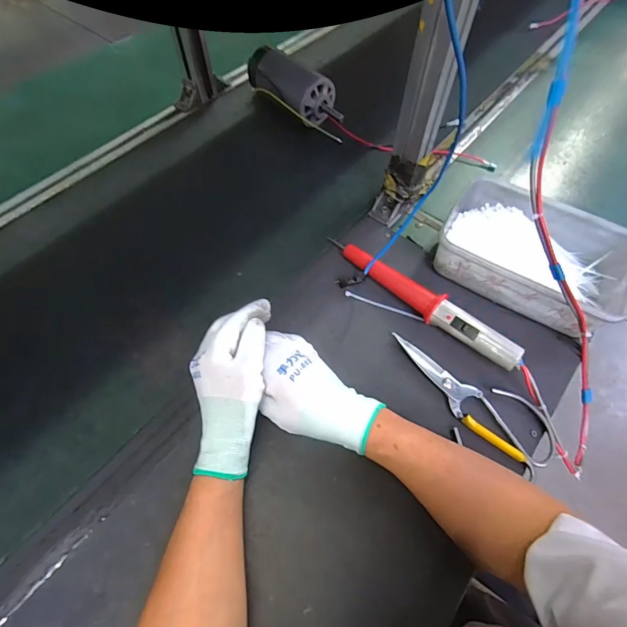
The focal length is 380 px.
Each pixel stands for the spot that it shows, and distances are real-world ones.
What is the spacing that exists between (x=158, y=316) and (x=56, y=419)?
0.160 meters

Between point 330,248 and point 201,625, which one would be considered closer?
point 201,625

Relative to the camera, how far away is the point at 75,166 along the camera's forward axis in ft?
2.074

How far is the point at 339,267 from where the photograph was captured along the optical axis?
52.1 centimetres

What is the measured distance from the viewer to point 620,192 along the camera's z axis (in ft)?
2.084

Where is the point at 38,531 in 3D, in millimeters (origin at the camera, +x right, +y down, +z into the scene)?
(-268, 212, 366)

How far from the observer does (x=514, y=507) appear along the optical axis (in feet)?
1.046

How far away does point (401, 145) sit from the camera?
0.502m

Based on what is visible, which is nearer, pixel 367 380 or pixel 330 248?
pixel 367 380

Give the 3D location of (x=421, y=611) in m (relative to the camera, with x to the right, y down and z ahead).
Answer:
(0.100, 0.276, 0.348)

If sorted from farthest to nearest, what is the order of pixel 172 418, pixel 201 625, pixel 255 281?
1. pixel 255 281
2. pixel 172 418
3. pixel 201 625

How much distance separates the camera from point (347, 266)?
1.712ft

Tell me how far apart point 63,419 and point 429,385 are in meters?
0.421

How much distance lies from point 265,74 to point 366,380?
0.581 meters

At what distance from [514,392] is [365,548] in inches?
9.26

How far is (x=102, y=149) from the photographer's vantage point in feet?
2.165

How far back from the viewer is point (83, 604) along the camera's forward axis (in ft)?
1.100

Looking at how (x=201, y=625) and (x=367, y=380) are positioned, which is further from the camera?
(x=367, y=380)

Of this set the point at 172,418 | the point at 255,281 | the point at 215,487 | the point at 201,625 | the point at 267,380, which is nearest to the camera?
the point at 201,625

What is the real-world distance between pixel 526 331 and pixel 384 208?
0.858ft

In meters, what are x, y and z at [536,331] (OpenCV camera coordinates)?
(0.283, 0.023, 0.476)

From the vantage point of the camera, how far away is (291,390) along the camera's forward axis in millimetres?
370

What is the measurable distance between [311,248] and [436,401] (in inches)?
10.51
